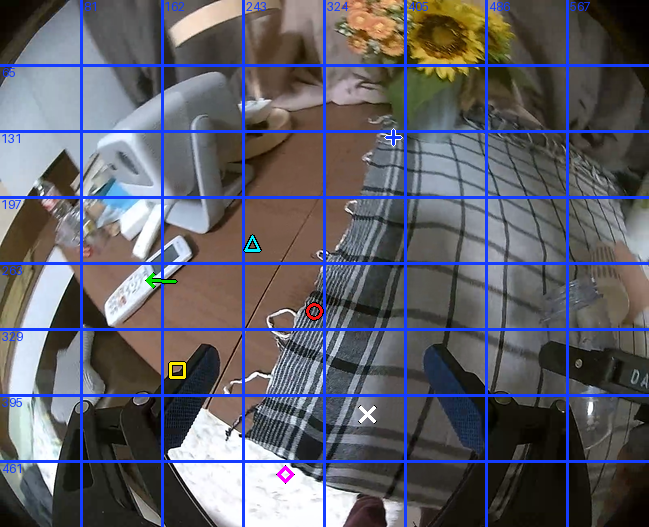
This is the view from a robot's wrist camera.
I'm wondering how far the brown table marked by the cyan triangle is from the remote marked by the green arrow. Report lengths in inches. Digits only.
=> 6
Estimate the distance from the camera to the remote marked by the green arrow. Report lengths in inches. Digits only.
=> 10
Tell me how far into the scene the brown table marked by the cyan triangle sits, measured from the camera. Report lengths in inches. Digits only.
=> 11
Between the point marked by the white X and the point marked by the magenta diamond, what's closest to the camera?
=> point marked by the white X
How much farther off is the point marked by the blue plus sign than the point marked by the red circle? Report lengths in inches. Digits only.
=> 5
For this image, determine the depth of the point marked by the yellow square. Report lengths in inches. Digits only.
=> 9
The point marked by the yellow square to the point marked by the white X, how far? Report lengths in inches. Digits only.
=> 8
